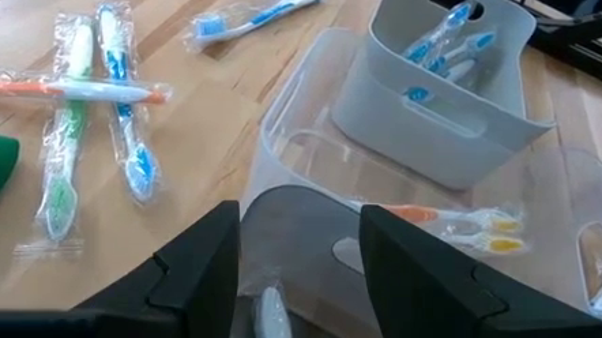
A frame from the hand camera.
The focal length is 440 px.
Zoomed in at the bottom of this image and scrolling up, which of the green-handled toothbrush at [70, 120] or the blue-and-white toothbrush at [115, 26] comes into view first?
the green-handled toothbrush
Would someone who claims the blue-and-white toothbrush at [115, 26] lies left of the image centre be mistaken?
no
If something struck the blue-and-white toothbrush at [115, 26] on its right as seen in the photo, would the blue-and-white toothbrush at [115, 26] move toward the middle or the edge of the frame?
the edge
